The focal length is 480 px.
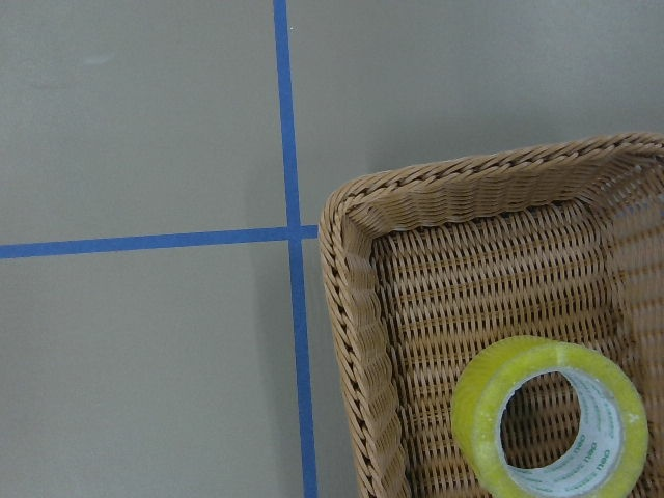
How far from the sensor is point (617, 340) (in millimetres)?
361

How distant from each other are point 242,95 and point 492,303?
9.82 inches

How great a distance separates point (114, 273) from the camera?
0.367m

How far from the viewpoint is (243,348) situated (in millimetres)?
363

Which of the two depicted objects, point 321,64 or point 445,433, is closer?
point 445,433

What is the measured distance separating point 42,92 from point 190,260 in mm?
177

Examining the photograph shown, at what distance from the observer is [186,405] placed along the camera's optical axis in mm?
360

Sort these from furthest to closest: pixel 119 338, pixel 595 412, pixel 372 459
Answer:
pixel 119 338, pixel 595 412, pixel 372 459

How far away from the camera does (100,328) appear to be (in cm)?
36.4

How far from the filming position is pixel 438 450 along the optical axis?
1.158 ft

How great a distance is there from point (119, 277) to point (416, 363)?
0.233 m

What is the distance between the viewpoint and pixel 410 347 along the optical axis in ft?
1.169

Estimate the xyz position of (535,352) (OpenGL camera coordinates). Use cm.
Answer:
(13.1, -6.5, -31.0)

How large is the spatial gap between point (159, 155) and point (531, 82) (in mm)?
299

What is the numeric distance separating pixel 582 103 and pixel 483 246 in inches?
5.68

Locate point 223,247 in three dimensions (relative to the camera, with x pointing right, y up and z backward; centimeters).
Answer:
(-8.3, 0.3, -36.9)

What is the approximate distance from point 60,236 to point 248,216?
0.473 feet

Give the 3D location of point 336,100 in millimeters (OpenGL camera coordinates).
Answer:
(4, 119, -379)

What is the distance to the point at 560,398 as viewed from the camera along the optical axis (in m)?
0.356

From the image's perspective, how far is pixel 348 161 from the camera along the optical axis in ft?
1.233

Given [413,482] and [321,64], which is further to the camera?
[321,64]

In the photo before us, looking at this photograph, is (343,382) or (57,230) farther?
(57,230)

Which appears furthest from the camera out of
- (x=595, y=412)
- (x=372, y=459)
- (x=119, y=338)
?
(x=119, y=338)
